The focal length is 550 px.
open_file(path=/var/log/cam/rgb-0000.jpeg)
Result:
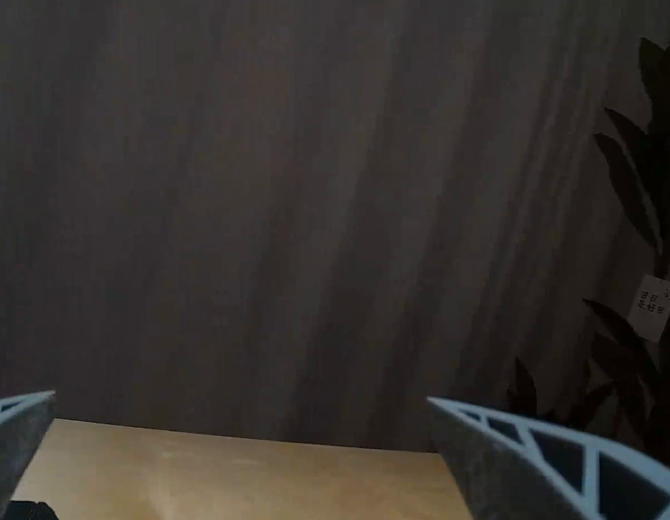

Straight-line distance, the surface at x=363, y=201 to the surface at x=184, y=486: 77 cm.
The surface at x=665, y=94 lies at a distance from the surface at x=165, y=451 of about 118 cm.
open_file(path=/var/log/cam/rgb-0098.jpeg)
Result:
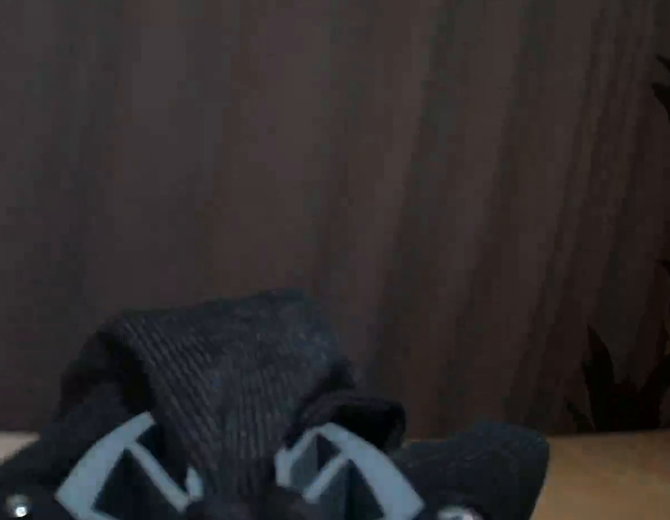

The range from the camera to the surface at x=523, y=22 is 110 cm.
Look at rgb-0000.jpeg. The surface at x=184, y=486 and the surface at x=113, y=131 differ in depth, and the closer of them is the surface at x=184, y=486.
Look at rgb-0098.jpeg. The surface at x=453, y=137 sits 109 cm from the camera.
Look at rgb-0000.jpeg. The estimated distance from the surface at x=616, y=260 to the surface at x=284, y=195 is 96 cm.
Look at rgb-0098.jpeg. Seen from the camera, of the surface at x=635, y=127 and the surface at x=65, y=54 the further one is the surface at x=635, y=127.
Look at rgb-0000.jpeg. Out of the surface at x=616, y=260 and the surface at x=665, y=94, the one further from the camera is the surface at x=616, y=260.
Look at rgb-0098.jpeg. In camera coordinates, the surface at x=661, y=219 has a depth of 140 cm.
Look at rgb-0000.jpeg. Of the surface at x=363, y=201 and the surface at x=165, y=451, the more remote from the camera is the surface at x=363, y=201.
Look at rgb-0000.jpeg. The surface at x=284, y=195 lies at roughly 106 cm from the camera.
